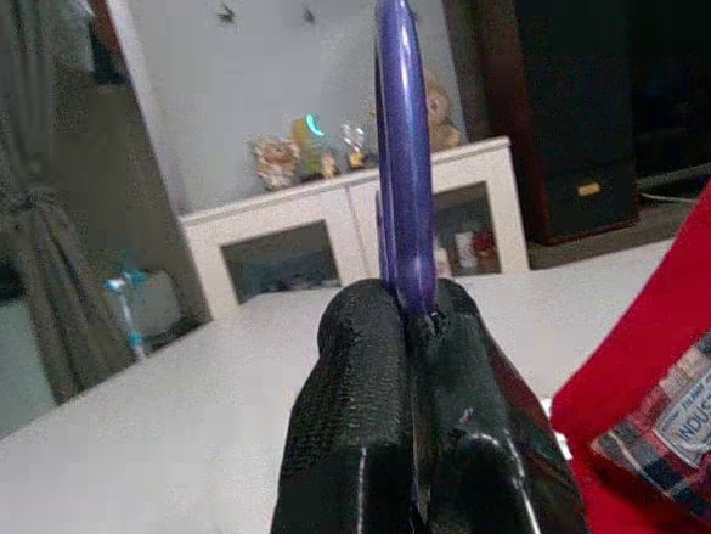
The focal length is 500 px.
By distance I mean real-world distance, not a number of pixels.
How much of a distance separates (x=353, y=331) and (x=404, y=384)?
1.2 centimetres

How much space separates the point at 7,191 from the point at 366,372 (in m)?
1.470

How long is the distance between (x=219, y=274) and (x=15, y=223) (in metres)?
0.597

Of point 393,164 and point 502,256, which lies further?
point 502,256

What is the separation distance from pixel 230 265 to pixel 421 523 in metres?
1.072

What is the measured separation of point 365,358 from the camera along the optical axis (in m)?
0.069

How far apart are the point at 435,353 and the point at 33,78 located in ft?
4.837

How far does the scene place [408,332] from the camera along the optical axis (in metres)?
0.078

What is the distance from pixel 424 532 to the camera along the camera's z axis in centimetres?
6.6

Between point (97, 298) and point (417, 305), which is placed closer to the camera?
point (417, 305)

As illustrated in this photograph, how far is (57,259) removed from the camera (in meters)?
1.265

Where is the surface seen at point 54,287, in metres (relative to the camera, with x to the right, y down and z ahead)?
(-0.770, 0.053, 1.275)

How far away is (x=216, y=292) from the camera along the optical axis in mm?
1100

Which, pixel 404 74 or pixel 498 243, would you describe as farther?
pixel 498 243

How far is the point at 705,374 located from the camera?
202mm

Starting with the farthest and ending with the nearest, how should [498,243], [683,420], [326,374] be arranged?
1. [498,243]
2. [683,420]
3. [326,374]

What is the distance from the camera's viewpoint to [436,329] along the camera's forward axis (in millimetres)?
76

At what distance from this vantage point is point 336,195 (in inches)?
42.04

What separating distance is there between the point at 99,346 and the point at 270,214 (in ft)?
2.093

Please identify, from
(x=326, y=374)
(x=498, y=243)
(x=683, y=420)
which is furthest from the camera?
(x=498, y=243)

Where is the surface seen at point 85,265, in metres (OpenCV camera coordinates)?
(-0.709, -0.003, 1.311)

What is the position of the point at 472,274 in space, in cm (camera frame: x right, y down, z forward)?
(27.5, 1.8, 116.4)

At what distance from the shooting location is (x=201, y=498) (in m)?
0.374
